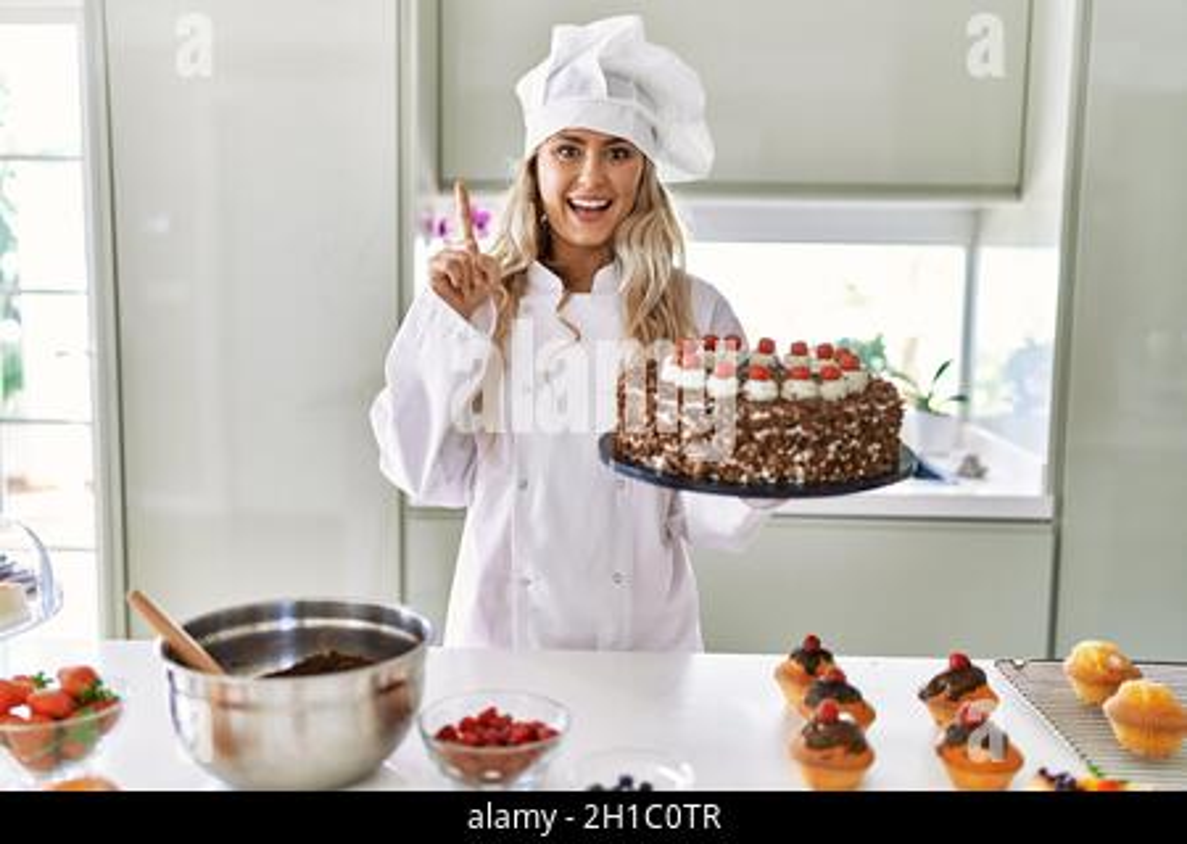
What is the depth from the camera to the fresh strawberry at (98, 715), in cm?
111.8
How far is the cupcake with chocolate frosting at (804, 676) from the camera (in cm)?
127.8
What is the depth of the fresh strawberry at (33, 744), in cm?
106.2
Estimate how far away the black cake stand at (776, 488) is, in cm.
129.3
